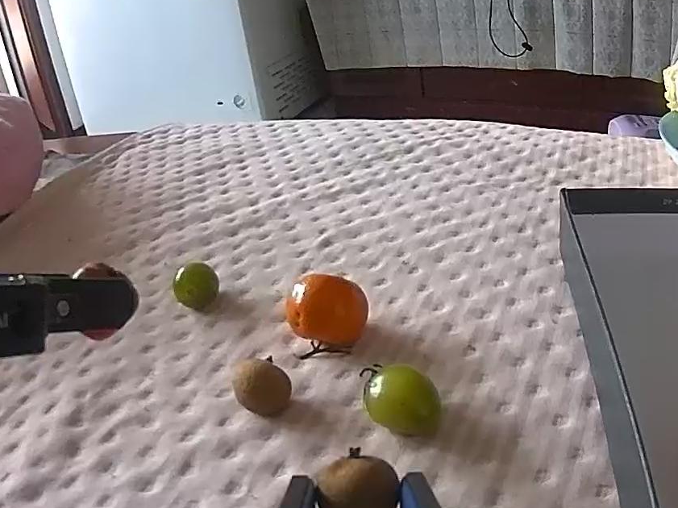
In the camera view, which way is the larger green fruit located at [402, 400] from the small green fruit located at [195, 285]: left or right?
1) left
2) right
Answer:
2
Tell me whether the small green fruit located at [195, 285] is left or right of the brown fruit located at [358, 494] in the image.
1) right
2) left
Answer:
2
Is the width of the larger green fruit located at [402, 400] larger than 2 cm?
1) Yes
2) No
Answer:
1
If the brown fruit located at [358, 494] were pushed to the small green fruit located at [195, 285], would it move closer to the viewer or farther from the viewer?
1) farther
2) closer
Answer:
1
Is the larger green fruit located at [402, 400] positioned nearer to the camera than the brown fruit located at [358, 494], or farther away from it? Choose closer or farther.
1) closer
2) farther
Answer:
2
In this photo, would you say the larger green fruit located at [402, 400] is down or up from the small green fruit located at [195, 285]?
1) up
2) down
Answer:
2
